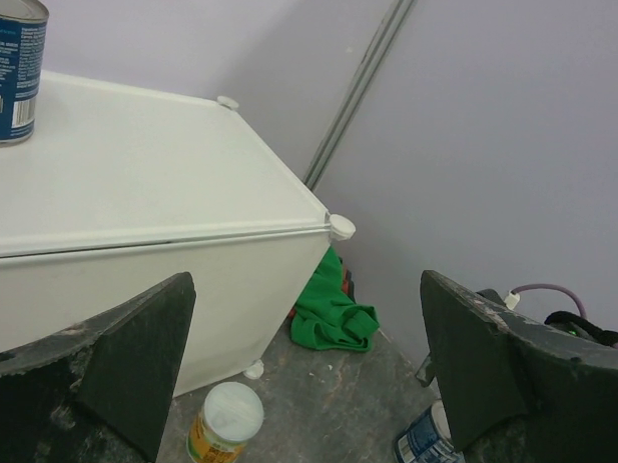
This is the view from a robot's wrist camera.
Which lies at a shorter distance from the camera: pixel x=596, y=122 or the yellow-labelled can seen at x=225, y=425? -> the yellow-labelled can seen at x=225, y=425
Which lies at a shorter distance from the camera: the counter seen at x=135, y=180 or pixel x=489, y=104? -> the counter seen at x=135, y=180
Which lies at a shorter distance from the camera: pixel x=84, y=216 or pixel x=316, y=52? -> pixel x=84, y=216
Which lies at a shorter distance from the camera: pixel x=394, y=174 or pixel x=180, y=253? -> pixel x=180, y=253
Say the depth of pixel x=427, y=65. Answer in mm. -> 775 mm
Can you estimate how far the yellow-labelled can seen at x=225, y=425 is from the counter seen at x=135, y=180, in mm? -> 298 mm
